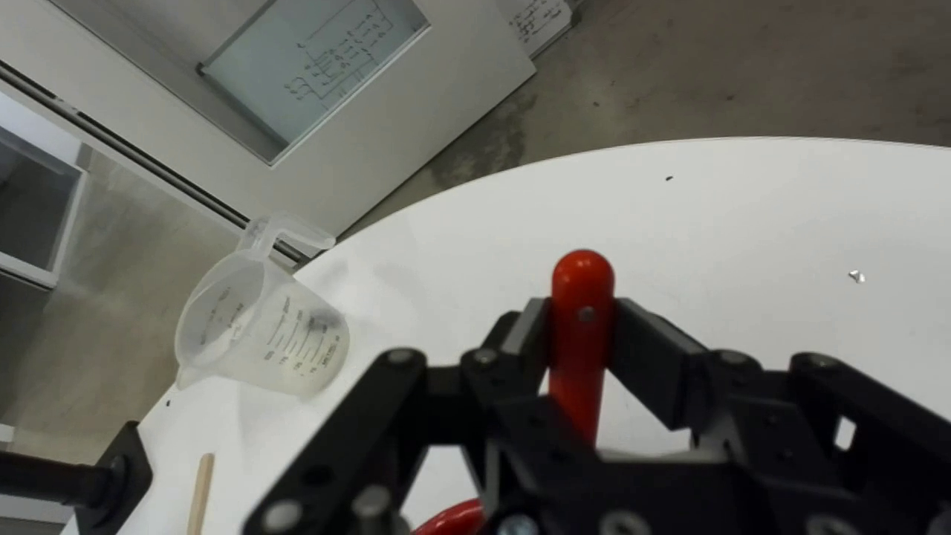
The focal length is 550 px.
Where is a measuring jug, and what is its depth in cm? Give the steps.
Pixel: (290, 334)
Edges: (258, 387), (270, 218)
Apparent span = √((270 − 258)² + (387 − 218)²) = 169 px
True span ≈ 11.3 cm
Distance from the camera = focal length × true span / apparent span = 550 × 11.3 / 169 = 36.8 cm
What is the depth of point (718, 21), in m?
1.314
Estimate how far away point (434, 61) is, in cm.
151.3
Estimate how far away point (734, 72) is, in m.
1.218
